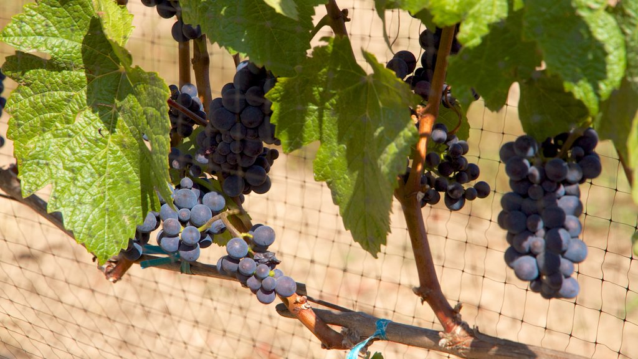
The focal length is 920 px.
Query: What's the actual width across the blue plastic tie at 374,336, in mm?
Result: Something like 9 mm.
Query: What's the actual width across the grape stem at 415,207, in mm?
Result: Something like 12 mm.
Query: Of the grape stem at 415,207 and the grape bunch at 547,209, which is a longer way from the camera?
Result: The grape stem lies farther out.
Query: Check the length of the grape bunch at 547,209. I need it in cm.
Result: Probably 9.0 cm.
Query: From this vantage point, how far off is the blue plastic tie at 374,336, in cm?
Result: I'd say 64.4 cm.
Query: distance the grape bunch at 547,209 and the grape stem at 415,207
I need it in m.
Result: Roughly 0.107 m in a straight line.
